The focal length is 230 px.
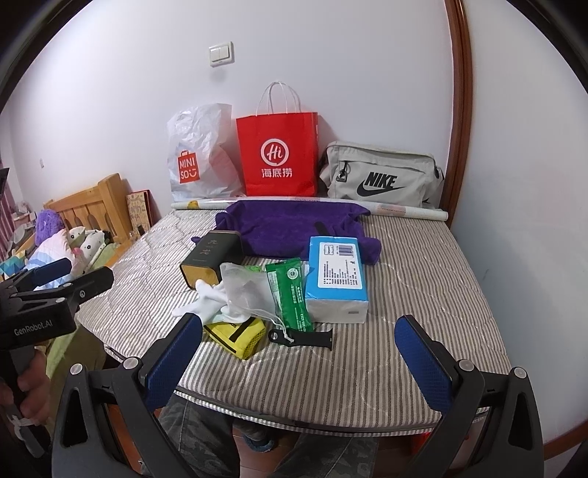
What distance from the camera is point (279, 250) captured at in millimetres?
454

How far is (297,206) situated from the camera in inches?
24.05

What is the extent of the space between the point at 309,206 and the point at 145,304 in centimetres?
46.9

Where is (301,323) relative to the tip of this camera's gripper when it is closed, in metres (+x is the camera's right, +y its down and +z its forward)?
(0.003, 0.070, 0.185)

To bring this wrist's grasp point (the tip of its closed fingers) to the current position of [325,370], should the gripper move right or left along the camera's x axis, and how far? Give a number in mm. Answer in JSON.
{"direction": "right", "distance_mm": 35}

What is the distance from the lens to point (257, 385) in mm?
255

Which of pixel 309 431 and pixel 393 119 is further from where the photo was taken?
pixel 393 119

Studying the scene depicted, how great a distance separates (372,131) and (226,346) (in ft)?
2.371

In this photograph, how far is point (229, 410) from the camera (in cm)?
25.0

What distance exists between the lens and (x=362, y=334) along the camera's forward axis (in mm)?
315

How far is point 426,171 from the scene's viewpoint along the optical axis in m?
0.568

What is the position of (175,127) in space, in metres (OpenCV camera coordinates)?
(-0.399, -0.395, 0.578)

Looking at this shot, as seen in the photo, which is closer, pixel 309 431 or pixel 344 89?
pixel 309 431

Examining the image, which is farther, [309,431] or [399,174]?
[399,174]

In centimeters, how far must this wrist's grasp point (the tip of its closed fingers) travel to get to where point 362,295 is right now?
19.6

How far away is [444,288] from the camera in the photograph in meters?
0.376

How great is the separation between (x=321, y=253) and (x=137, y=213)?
999 millimetres

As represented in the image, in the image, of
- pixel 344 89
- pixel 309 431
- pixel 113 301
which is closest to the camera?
pixel 309 431

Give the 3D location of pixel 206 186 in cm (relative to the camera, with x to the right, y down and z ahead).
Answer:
(-29.0, -19.8, 65.3)

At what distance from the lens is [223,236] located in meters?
0.433

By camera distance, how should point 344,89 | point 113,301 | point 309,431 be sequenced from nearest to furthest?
point 309,431 < point 113,301 < point 344,89

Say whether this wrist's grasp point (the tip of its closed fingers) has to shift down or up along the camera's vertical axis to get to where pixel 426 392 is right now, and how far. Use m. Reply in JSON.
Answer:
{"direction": "down", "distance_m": 0.022}

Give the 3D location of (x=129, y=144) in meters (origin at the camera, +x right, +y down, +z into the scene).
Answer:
(-0.784, -0.485, 0.742)

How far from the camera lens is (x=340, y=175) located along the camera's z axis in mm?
626

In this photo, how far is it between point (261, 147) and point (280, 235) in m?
0.294

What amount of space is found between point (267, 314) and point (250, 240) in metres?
0.196

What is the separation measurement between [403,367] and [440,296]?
176 mm
